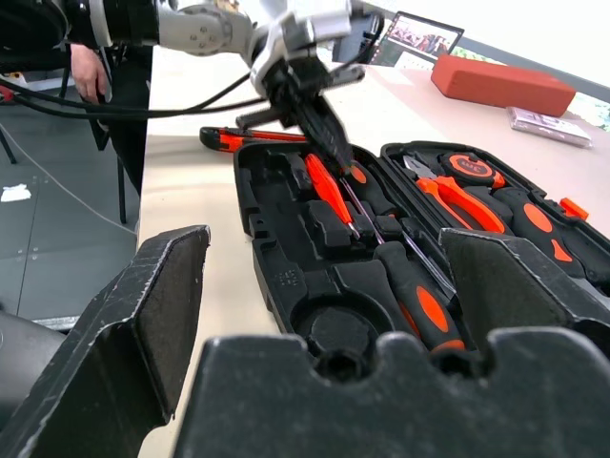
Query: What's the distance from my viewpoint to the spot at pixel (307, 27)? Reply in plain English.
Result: Maybe 25.8 cm.
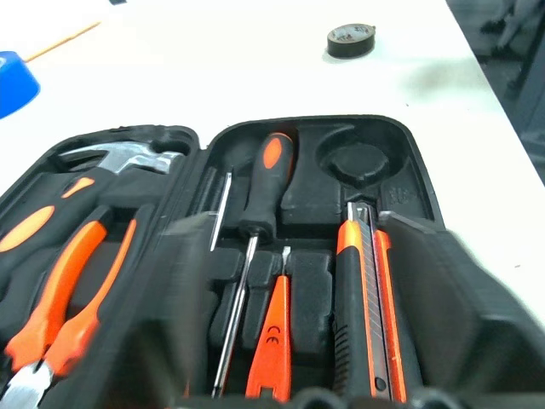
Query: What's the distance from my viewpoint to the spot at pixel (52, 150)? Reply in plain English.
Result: Maybe 27.1 cm.
